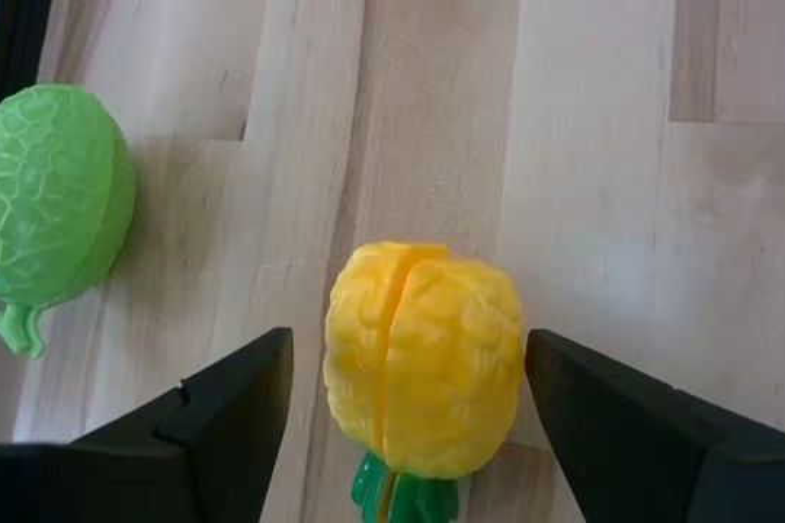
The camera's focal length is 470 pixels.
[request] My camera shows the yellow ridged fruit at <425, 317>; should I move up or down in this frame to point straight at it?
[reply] Up
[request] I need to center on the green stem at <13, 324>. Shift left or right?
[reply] Left
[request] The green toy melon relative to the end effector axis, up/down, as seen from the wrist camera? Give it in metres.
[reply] Up 0.032 m
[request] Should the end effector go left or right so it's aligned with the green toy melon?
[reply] Left
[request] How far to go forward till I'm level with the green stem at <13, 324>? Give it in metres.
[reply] Roughly 0.033 m
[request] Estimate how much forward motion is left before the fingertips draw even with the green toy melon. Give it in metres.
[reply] Roughly 0.031 m
